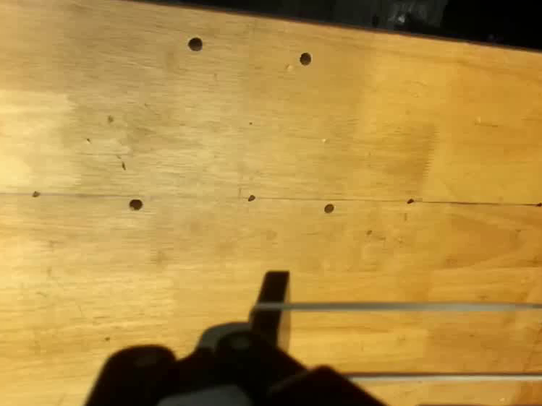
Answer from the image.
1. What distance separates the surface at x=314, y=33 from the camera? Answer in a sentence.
It's 391 mm away.
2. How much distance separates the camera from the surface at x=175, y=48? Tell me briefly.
380 mm.
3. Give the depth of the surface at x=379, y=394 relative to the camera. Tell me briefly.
About 583 mm.
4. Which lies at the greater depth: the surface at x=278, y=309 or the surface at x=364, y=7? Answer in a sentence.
That would be the surface at x=364, y=7.
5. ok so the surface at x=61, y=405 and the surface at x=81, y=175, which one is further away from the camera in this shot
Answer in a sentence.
The surface at x=61, y=405 sits farther back.
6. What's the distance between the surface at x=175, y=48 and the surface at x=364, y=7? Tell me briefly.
Around 872 mm, point to point.
